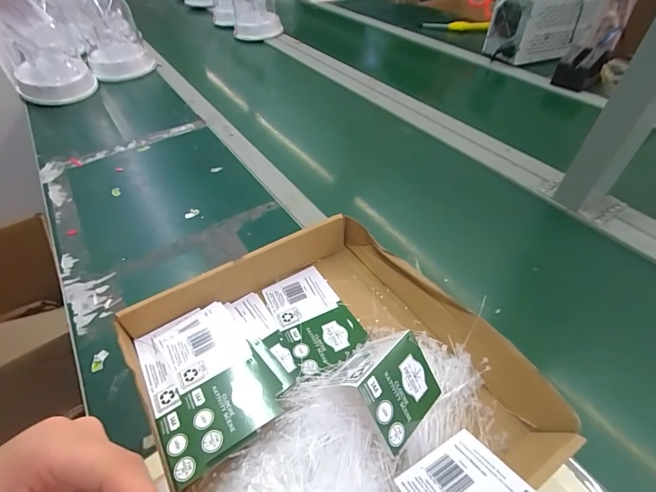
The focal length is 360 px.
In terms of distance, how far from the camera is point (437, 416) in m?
0.300

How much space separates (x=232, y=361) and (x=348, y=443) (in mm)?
129

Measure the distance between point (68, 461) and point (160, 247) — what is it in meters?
0.374

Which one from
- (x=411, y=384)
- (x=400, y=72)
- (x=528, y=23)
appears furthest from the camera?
(x=400, y=72)

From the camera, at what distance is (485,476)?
0.248m

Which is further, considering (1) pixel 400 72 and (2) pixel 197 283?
(1) pixel 400 72

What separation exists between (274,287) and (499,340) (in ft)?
0.804

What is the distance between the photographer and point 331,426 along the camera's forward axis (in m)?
0.282

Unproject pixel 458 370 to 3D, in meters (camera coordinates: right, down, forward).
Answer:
(0.120, 0.115, 0.331)

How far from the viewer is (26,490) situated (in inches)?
6.09

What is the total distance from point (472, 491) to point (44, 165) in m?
0.772

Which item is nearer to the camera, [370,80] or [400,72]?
[370,80]

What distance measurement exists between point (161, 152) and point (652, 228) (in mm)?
798

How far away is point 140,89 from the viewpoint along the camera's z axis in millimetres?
871

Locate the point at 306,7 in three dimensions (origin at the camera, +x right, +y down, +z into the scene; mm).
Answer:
(-84, -940, 1410)

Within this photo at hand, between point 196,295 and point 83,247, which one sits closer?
point 196,295

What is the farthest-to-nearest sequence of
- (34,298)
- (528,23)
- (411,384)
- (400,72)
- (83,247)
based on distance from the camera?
(400,72) → (34,298) → (528,23) → (83,247) → (411,384)

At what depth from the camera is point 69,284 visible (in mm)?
443

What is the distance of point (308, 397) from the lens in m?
0.305

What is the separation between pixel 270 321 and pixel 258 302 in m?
0.032

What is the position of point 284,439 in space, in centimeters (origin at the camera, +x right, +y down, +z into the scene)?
(-3.5, 15.5, 28.5)

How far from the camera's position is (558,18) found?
85.2 centimetres

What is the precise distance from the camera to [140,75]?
88.4cm
